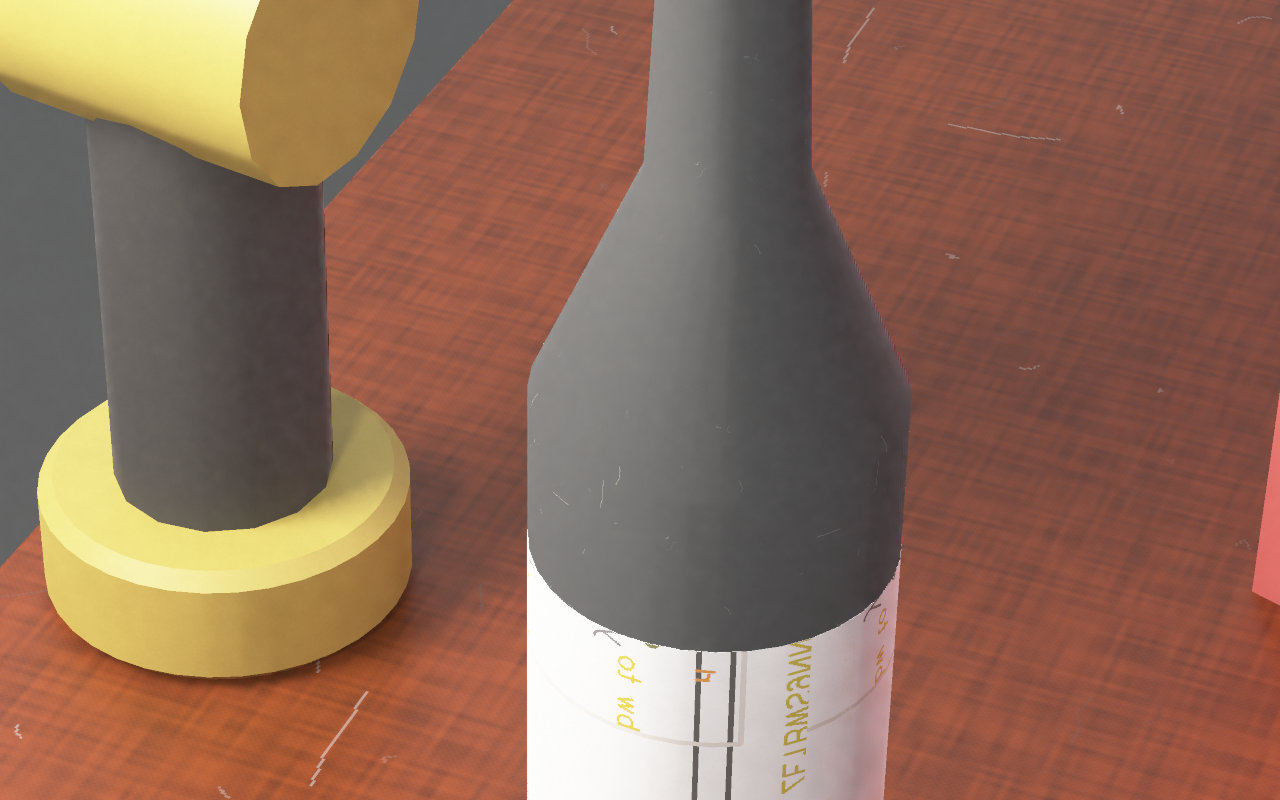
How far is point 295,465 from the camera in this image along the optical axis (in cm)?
95.4

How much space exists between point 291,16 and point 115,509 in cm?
16.2

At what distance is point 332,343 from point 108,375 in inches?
5.55

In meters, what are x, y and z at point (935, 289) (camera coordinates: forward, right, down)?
(1.114, 0.087, -0.033)

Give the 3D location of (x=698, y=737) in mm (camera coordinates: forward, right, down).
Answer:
(751, 12, 67)

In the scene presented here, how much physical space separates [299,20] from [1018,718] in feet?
0.843

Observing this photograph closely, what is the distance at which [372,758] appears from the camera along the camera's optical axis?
0.939 meters

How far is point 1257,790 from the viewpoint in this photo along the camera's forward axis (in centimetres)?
93.5

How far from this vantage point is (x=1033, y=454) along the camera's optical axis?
1048 millimetres

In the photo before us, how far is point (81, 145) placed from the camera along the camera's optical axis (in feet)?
9.002

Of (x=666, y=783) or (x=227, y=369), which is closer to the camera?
(x=666, y=783)

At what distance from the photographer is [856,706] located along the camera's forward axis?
763mm

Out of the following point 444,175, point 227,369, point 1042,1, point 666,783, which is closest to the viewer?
point 666,783

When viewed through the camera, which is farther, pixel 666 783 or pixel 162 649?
pixel 162 649

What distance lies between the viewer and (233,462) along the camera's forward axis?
94.4 cm

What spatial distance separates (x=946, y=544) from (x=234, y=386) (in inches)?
8.04

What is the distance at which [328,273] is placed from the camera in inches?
43.93

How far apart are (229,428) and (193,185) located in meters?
0.072

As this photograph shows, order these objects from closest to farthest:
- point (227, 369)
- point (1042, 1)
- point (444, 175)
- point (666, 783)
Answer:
1. point (666, 783)
2. point (227, 369)
3. point (444, 175)
4. point (1042, 1)

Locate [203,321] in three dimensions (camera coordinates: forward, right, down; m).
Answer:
(0.919, -0.106, -0.019)

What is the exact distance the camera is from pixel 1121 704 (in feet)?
3.152

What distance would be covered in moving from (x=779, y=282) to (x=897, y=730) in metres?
0.265
